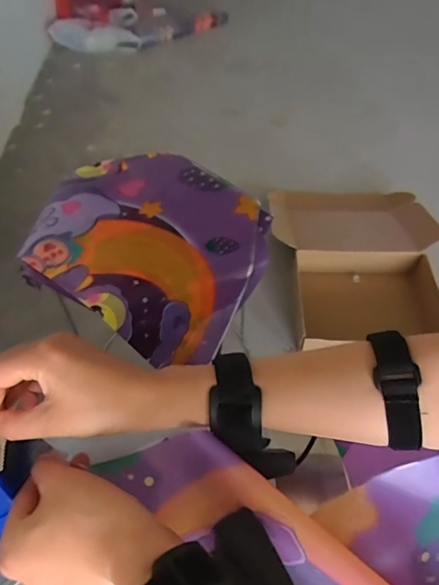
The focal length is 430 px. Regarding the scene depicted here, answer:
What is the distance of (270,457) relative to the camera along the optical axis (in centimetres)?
31.6

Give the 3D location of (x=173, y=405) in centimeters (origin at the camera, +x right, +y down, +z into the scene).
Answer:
(-3.1, 7.6, 29.3)

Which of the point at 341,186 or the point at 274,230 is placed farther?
the point at 341,186

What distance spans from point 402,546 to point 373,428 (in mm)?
87

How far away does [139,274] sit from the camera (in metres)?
0.567

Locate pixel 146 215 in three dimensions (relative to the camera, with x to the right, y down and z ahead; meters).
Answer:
(-0.110, -0.116, 0.653)

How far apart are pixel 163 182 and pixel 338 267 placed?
592 mm

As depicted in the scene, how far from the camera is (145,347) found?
1.801 feet

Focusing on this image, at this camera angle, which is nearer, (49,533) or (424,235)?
(49,533)

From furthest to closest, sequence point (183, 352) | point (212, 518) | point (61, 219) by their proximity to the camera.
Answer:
1. point (61, 219)
2. point (183, 352)
3. point (212, 518)

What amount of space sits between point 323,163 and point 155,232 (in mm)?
1137

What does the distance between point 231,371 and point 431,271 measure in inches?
40.38

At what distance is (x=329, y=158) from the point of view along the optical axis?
1560mm

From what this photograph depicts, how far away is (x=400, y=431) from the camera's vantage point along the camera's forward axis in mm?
276

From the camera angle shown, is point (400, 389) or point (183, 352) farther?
point (183, 352)

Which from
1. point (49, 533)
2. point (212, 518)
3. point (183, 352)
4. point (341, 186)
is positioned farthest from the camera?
point (341, 186)

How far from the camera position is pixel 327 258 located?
3.652 feet

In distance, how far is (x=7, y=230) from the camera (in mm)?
1386

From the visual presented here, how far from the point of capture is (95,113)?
6.332 ft

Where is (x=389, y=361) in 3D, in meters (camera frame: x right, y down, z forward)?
(0.108, 0.044, 0.278)

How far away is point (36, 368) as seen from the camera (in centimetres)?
28.1

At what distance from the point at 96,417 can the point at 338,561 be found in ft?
0.562

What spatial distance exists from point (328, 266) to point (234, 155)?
79.4 cm
